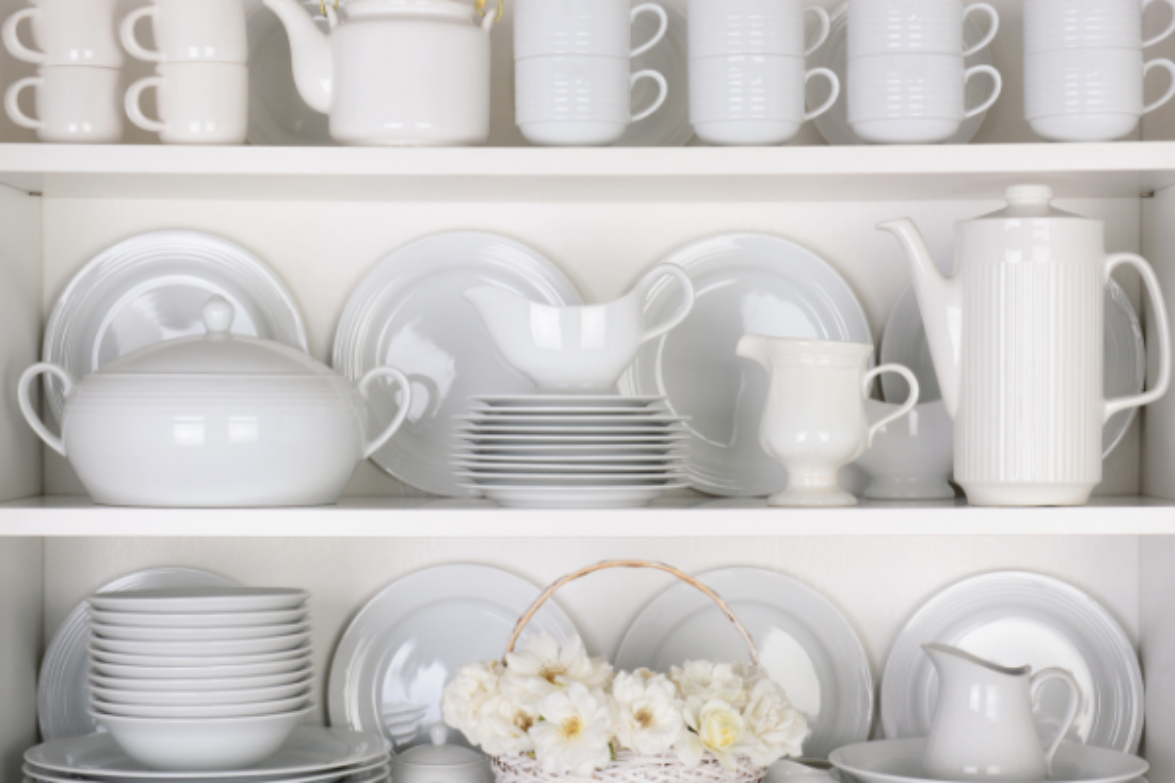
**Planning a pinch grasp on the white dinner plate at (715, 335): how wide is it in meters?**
approx. 0.25 m

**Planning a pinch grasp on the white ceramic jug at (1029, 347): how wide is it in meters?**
approx. 0.27 m

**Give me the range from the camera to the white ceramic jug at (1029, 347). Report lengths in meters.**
approx. 1.65 m

